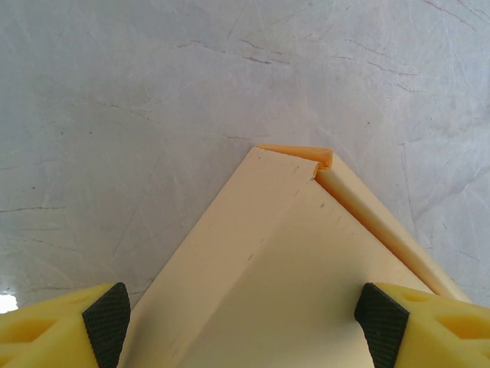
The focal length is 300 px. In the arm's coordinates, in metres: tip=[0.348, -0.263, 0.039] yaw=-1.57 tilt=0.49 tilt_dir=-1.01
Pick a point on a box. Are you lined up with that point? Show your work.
Box: pixel (291, 268)
Where the gripper would land: (243, 298)
Offset right in the image ≈ 0.006 m
Offset up in the image ≈ 0.017 m
Image right, in the arm's axes = (cos(yaw), sin(yaw)) = (cos(-1.57), sin(-1.57)) = (0.001, -1.000)
Image up, in the arm's axes = (-sin(yaw), cos(yaw)) = (1.000, 0.001)
Move = offset right × image right + offset up × image up = 0.006 × (0.001, -1.000) + 0.017 × (1.000, 0.001) = (0.017, -0.006) m
Goal = tip + move = (0.348, -0.263) + (0.017, -0.006) = (0.365, -0.269) m
Distance to move = √(0.017² + (-0.006)²) = 0.018 m
Lined up (within 0.02 m)? 0.018 < 0.02, so yes
